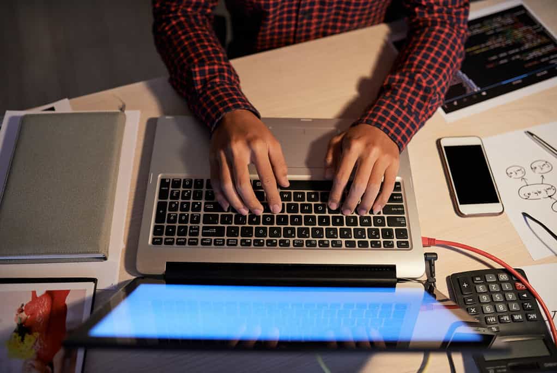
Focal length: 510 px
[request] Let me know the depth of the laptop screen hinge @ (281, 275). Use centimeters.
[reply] ~65.6cm
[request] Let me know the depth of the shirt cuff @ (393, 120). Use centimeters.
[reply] ~76.3cm
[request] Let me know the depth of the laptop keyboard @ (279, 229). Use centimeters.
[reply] ~69.2cm
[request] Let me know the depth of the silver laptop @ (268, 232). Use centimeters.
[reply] ~68.9cm
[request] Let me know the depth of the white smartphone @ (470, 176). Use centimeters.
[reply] ~76.1cm
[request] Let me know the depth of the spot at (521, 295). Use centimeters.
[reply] ~67.9cm
